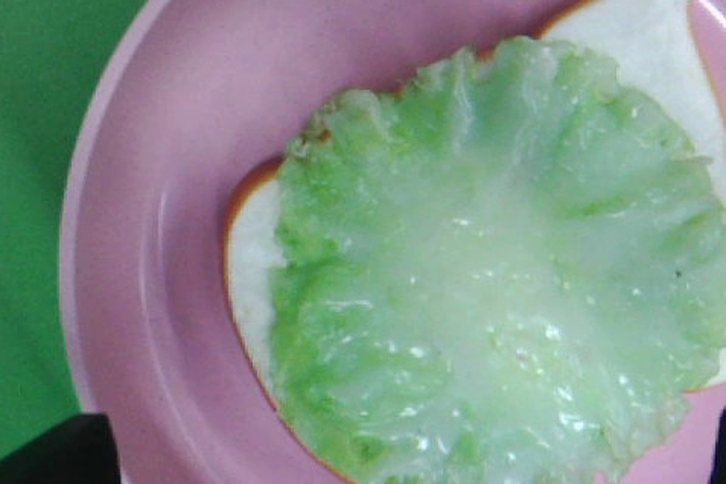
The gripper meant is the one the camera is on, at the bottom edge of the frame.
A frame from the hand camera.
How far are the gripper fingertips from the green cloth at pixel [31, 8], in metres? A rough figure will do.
It measures 0.15 metres.
